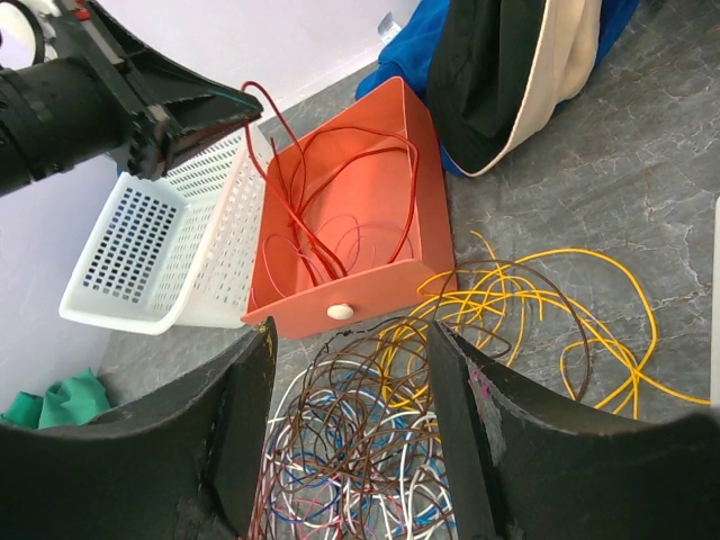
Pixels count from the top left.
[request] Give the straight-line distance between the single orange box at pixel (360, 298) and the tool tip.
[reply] 198 mm
